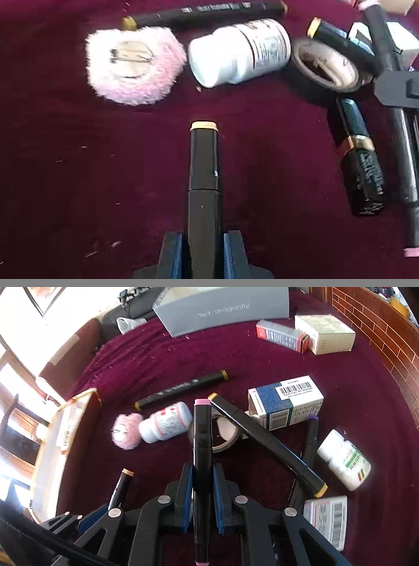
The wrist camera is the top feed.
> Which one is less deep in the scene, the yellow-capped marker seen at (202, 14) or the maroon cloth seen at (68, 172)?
the maroon cloth
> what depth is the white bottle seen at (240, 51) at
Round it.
19 centimeters
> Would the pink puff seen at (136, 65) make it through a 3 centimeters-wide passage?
no
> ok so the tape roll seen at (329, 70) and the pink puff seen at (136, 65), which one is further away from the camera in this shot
the tape roll
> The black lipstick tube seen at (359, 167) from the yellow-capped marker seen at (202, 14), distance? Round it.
16 centimeters
